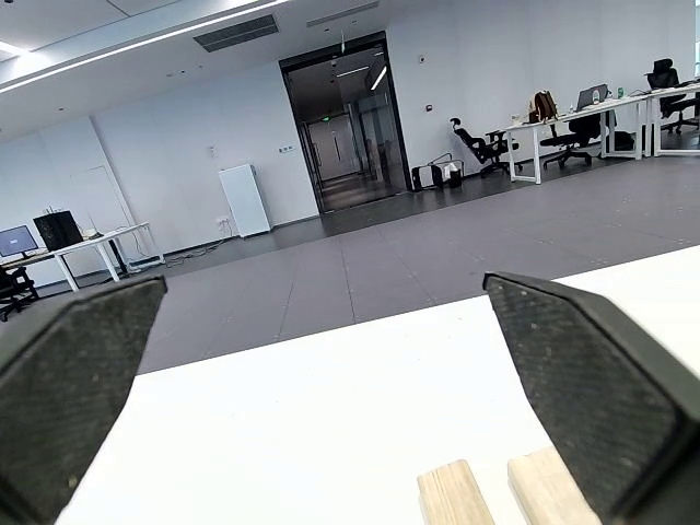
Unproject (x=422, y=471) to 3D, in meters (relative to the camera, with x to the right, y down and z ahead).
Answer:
(0.058, 0.148, 0.249)

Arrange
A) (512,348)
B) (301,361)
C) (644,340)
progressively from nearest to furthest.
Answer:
(644,340)
(512,348)
(301,361)

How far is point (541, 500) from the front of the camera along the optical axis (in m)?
0.20

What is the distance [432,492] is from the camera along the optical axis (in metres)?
0.22

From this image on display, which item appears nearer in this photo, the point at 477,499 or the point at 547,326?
the point at 547,326

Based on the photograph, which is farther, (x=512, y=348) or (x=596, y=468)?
(x=512, y=348)

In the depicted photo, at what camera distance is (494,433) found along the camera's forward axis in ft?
0.88

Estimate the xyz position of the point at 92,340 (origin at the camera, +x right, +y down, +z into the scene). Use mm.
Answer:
(-52, 14, 69)

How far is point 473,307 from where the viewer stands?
18.31 inches

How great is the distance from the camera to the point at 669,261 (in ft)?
1.44

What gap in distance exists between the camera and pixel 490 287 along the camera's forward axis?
93 millimetres

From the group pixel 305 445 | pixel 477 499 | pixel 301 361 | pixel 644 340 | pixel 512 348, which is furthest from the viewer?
pixel 301 361

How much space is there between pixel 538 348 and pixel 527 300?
11 mm

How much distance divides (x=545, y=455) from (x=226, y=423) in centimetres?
30.2

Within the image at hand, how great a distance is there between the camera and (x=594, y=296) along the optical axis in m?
0.07

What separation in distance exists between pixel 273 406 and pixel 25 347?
34.5cm

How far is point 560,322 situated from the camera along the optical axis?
0.07 metres

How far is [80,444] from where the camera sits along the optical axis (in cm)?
6.4

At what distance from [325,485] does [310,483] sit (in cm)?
1.3

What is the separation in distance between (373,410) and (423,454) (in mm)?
72

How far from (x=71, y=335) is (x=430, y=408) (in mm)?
303

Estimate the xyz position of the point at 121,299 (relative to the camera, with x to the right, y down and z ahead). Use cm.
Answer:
(-5.3, 0.6, 7.8)

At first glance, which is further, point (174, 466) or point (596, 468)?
point (174, 466)
